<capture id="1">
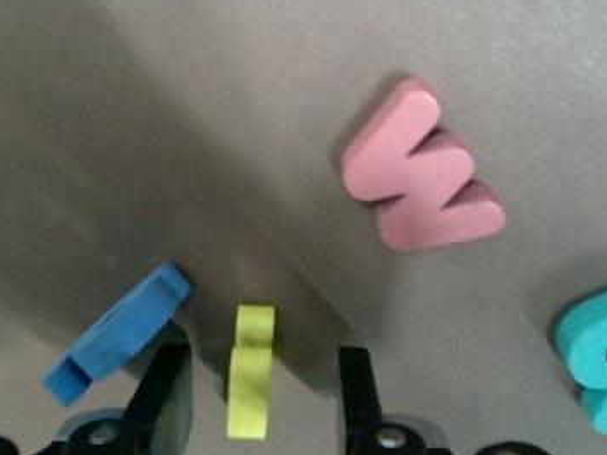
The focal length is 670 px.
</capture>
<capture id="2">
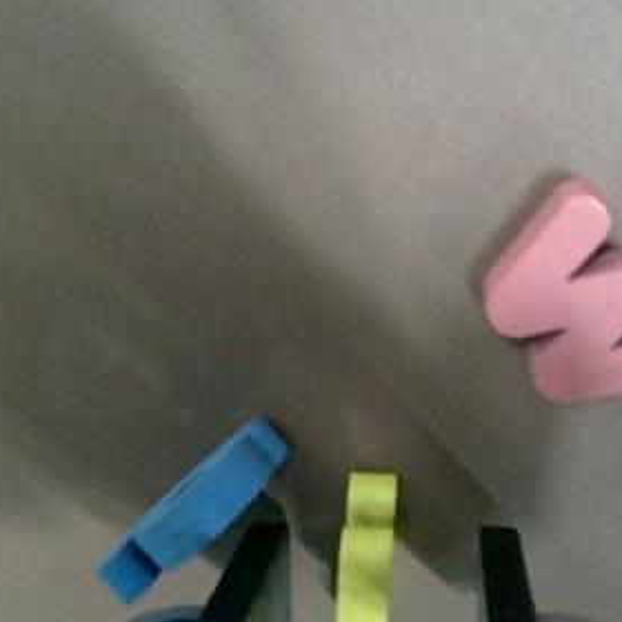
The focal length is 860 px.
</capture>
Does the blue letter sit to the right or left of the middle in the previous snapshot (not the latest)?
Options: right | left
left
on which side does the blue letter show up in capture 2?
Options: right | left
left
